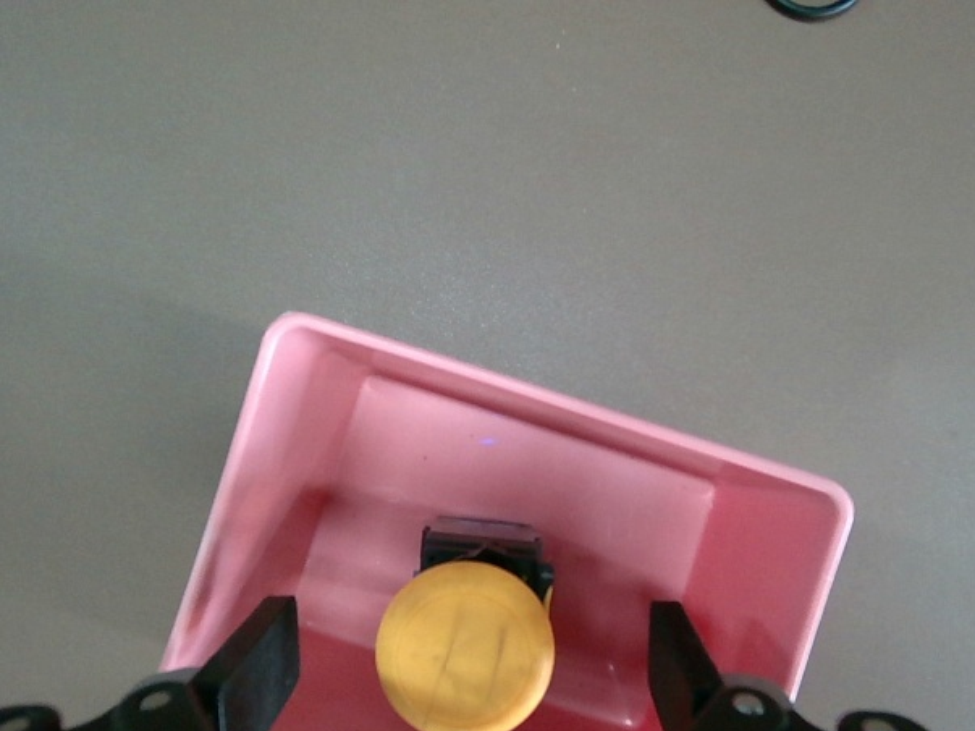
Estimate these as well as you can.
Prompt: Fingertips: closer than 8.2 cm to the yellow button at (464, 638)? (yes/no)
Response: yes

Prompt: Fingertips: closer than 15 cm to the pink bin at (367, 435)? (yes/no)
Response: yes

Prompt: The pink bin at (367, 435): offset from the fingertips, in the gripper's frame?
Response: left by 4.1 cm; up by 3.8 cm; forward by 5.5 cm

